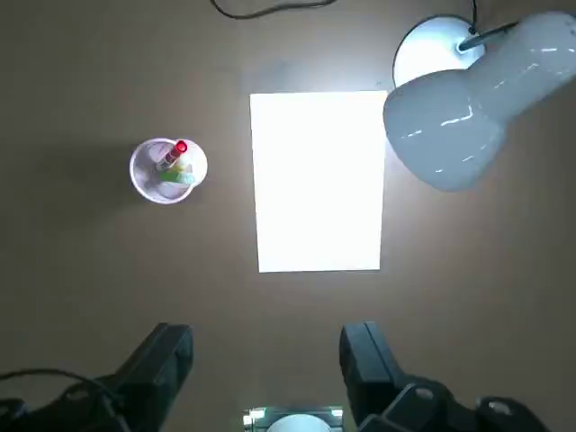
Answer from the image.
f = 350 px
1. Find the real distance, not the image one, between the paper at (318, 180) and the spot at pixel (529, 307). Reply in plain English.
Around 46.6cm.
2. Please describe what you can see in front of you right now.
I'm looking down at a plain brownish surface with a bright white sheet of paper near the middle. A pale round cup holding a small red-topped item is on the left, and a white desk lamp is at the top right. My dark gripper parts show along the bottom edge.
3. Guess how far the paper at (318, 180) is from the lens. Reply in plain English.
Somewhere near 57.5cm.
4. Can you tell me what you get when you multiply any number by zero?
Multiplying any number by zero gives zero.
5. Report the depth value at the cup at (168, 170). Reply in plain English.
The camera is 48.1cm from the cup at (168, 170).
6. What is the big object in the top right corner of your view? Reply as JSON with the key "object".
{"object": "desk lamp"}
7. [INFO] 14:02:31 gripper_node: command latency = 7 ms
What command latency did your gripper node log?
The logged command latency was 7 ms.
8. Which is nearer to the camera, would you say: the spot at pixel (107, 283) or the spot at pixel (100, 35)? Reply in plain English.
The spot at pixel (100, 35), it seems.
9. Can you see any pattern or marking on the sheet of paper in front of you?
No, it looks blank white
